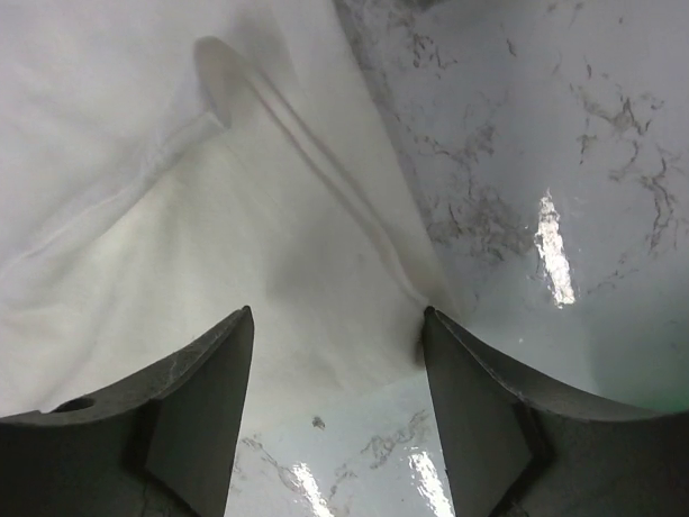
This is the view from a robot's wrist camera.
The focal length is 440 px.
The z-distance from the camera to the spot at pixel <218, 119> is 14.6 centimeters.
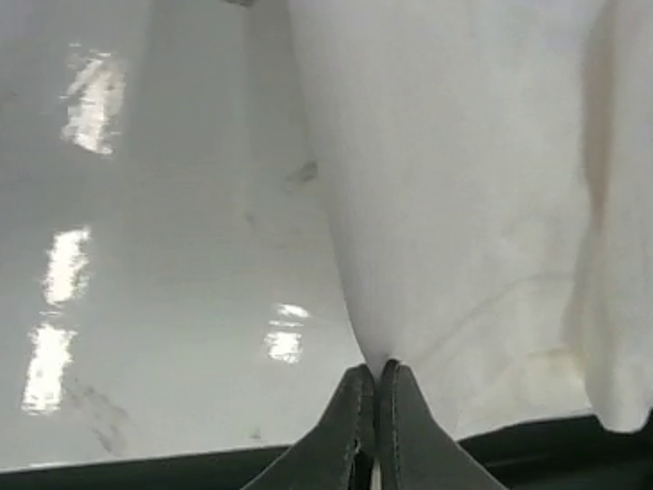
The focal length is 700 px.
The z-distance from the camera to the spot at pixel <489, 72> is 24.0 centimeters.
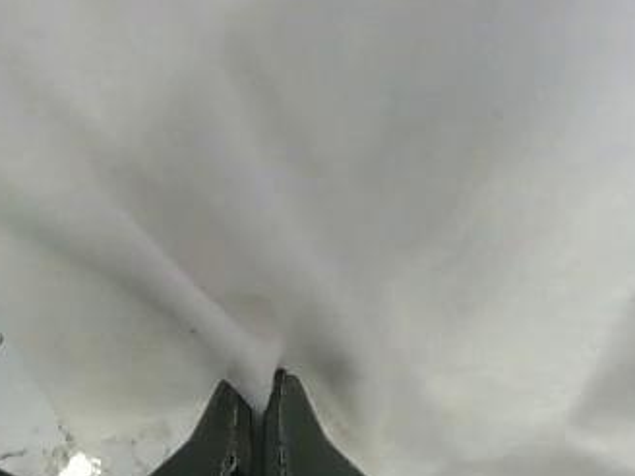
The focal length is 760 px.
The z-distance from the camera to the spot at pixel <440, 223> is 14.8 centimeters.
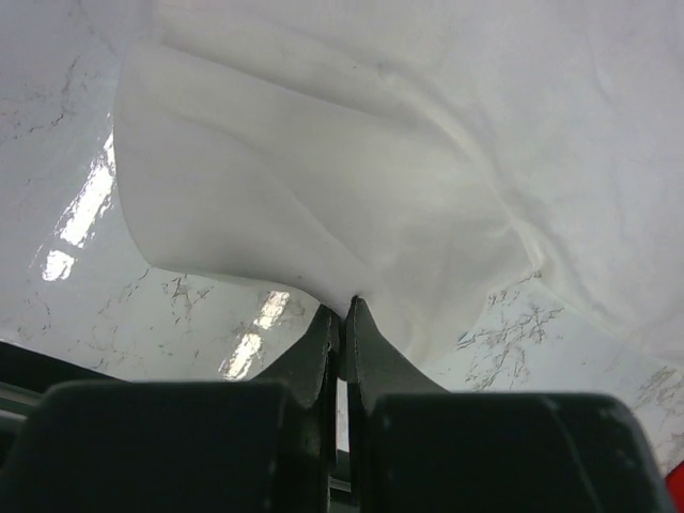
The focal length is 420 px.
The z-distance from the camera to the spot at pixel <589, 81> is 23.7 centimeters.
